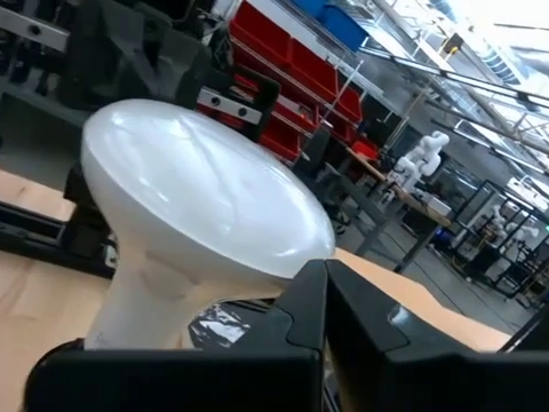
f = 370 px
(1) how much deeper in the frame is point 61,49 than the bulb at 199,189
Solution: 9.2 cm.
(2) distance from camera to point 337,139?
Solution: 377.3 cm.
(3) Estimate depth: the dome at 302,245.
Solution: 12.0 cm.
